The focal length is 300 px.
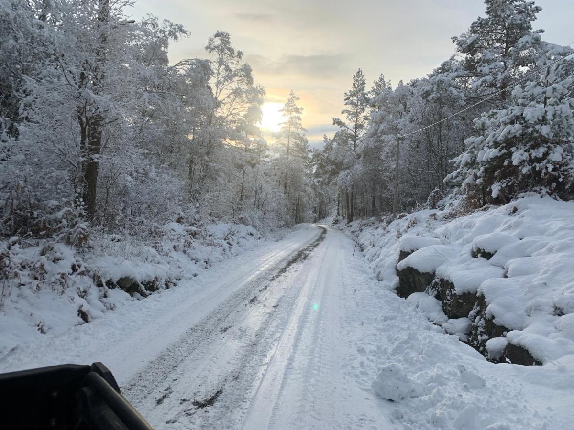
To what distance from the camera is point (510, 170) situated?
377 inches

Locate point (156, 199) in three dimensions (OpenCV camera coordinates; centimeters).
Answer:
(-566, -65, 1282)

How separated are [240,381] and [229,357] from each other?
658 millimetres

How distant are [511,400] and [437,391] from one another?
2.59ft

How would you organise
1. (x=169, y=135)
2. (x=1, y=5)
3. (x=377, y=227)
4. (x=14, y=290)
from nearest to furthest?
(x=14, y=290)
(x=1, y=5)
(x=169, y=135)
(x=377, y=227)

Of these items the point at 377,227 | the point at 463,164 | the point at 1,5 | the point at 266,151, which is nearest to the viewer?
the point at 1,5

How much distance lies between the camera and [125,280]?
7.38 metres

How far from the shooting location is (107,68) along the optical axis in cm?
834

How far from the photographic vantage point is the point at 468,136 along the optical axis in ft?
74.8

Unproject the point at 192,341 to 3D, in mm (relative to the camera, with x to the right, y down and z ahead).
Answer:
(-1649, 2206, 5148)

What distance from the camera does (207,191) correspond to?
67.6 ft

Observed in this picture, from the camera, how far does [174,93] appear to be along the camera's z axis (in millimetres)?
14500

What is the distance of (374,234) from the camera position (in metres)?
20.9

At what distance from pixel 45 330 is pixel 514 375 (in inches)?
287

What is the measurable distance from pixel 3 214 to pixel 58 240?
1310mm

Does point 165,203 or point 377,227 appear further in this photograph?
point 377,227

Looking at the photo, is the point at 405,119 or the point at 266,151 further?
the point at 266,151

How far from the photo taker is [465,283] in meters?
6.40

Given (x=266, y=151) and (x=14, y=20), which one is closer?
(x=14, y=20)

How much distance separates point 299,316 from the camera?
6.59 meters

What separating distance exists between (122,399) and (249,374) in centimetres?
300

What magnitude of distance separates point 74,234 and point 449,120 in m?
25.3

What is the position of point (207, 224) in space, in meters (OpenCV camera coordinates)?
(-4.52, 0.53, 16.83)
